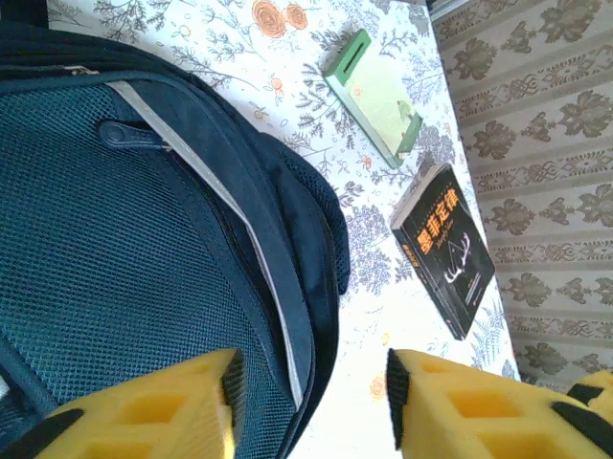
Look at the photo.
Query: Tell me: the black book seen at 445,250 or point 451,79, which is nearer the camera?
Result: The black book seen at 445,250
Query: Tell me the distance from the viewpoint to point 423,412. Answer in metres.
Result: 0.069 metres
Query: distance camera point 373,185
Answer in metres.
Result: 0.447 metres
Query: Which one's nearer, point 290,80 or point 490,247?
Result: Point 290,80
